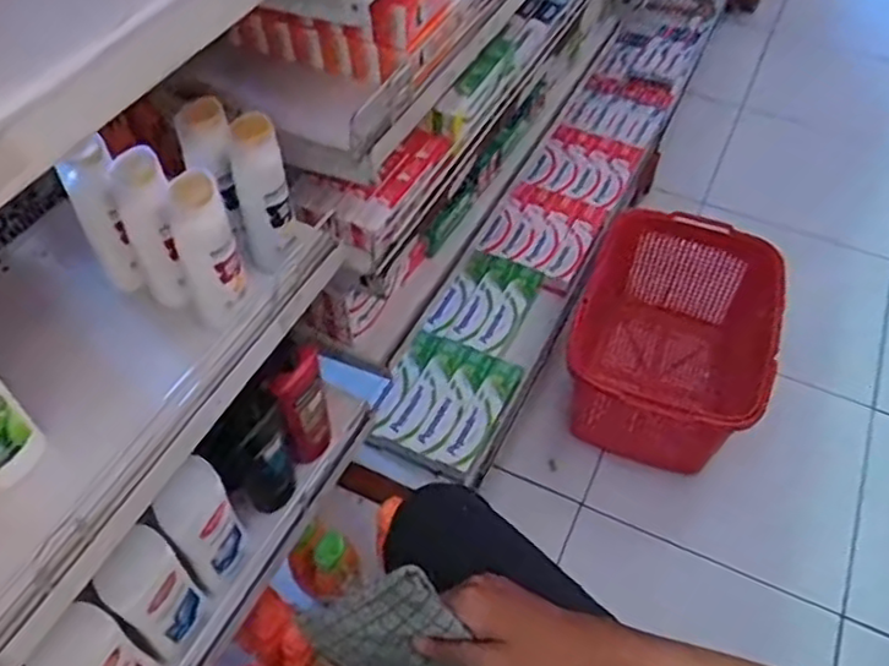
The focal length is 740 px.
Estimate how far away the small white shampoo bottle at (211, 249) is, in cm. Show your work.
Endpoints: (182, 172), (230, 318)
Actual span ≈ 10.7 cm
Span in pixels = √((230 - 182)² + (318 - 172)²) = 154 px
Distance = focal length × actual span / span in pixels = 740 × 10.7 / 154 = 51.4 cm
